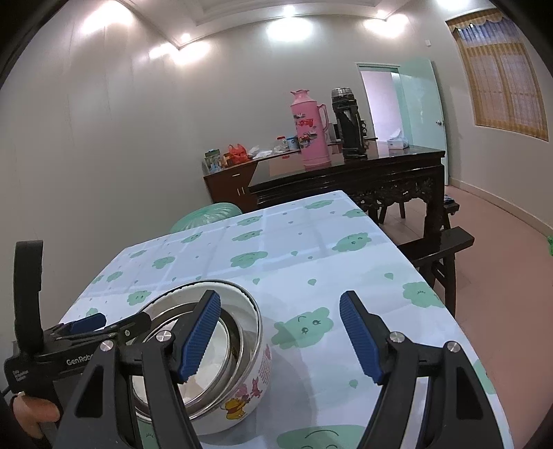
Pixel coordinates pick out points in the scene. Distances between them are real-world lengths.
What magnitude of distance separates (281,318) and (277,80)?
3.142 m

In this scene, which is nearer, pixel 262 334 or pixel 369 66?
pixel 262 334

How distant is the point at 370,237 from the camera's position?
1.053 feet

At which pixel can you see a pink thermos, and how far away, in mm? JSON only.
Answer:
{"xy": [309, 128], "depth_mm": 824}

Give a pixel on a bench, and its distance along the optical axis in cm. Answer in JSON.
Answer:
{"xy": [439, 249], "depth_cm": 69.8}

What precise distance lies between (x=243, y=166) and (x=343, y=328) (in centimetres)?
261.4

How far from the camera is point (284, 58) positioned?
7.319ft

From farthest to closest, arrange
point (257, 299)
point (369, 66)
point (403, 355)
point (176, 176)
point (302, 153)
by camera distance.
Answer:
point (369, 66)
point (176, 176)
point (302, 153)
point (257, 299)
point (403, 355)

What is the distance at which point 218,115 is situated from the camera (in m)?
2.545

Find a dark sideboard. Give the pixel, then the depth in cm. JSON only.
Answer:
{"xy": [349, 180], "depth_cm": 80.5}

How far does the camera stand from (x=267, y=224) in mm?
484

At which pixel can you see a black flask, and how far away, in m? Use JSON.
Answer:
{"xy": [349, 124], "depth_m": 0.791}

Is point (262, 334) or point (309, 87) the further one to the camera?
point (309, 87)

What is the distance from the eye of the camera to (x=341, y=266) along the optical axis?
0.281 m

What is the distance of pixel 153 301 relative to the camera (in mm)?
207

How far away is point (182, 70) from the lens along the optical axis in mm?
2169

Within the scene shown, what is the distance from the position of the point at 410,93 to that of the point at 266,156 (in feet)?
8.551

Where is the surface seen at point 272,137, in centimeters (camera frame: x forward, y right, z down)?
(272.6, -8.8, -139.3)

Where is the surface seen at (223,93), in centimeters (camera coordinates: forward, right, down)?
(241.2, -76.8, -203.0)

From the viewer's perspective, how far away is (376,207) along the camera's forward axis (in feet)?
2.857

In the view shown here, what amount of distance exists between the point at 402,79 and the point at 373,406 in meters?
4.029
